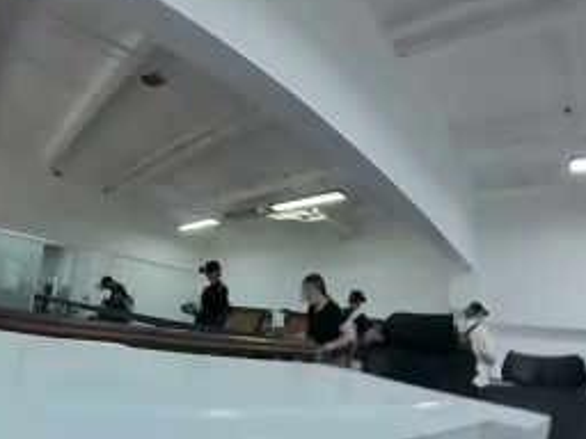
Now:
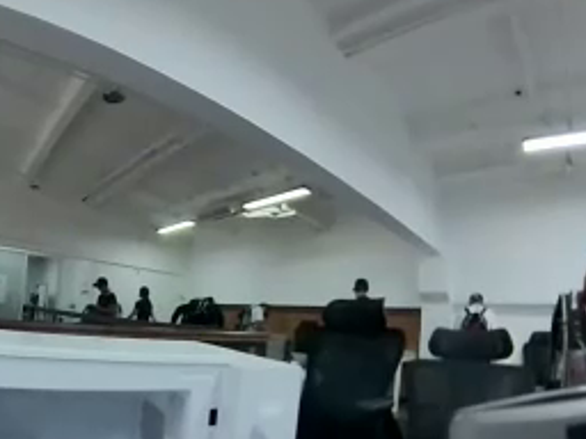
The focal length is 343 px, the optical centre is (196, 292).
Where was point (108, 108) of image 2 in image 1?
[145, 92]
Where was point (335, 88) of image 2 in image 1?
[389, 87]
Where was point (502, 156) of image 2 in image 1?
[544, 175]
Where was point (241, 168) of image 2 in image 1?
[272, 168]
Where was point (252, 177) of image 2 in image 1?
[283, 178]
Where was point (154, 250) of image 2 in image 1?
[173, 247]
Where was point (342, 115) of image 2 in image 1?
[395, 116]
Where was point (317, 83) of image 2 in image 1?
[373, 79]
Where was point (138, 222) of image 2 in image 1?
[159, 218]
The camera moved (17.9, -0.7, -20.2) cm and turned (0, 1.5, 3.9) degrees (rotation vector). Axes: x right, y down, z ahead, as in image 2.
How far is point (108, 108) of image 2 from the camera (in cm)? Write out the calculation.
Match in image 1: (145, 92)
Lens distortion: too large to triangulate
Estimated depth ≈ 395.3 cm
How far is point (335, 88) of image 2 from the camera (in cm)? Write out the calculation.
Match in image 1: (389, 87)
Lens distortion: too large to triangulate
Estimated depth ≈ 242.3 cm
